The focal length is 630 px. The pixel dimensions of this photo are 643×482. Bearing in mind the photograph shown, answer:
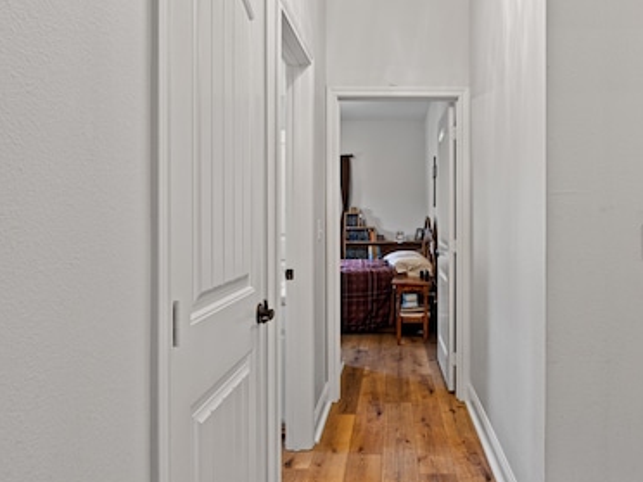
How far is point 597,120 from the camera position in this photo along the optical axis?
184cm

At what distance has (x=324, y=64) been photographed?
3673 millimetres

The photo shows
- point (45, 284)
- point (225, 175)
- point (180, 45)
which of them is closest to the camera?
point (45, 284)

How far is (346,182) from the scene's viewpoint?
8.43 meters

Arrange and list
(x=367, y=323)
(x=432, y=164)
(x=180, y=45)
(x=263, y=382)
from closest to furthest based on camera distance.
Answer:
(x=180, y=45)
(x=263, y=382)
(x=367, y=323)
(x=432, y=164)

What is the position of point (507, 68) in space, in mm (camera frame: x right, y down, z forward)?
(778, -724, 2533)

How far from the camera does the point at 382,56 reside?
3747 millimetres

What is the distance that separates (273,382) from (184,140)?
111 cm

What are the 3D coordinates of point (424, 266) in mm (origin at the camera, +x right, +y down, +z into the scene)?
(974, 244, 5822)

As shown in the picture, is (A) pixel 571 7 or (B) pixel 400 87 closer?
(A) pixel 571 7

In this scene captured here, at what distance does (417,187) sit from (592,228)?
6.62 m

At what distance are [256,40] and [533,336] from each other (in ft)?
4.31

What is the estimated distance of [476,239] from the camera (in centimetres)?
362

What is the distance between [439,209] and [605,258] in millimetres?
2879

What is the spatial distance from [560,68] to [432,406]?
96.5 inches

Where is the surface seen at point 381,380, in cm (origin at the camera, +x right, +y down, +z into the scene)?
(42, 97, 435)

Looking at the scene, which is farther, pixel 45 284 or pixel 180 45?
pixel 180 45

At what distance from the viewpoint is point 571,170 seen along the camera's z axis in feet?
6.08

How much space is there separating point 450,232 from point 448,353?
31.7 inches

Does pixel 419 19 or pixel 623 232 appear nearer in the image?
pixel 623 232

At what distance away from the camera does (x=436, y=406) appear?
3753 millimetres

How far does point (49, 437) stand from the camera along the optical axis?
847mm

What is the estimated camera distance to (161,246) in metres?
1.18
